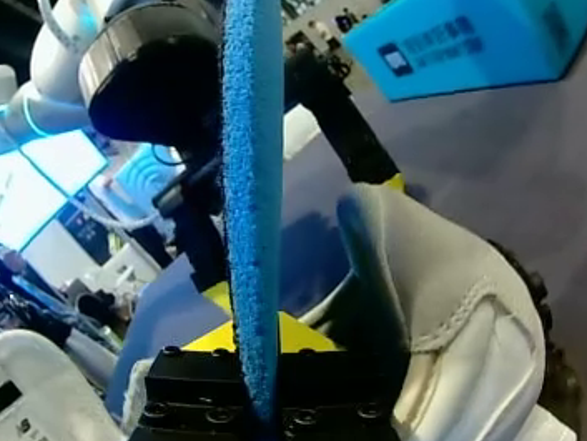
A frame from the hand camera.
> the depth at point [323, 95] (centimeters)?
About 15.9 cm.
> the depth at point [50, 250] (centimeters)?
About 362.2 cm.
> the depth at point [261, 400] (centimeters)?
About 7.7 cm.
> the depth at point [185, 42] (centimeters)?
About 11.8 cm.
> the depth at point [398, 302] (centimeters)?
About 7.7 cm.
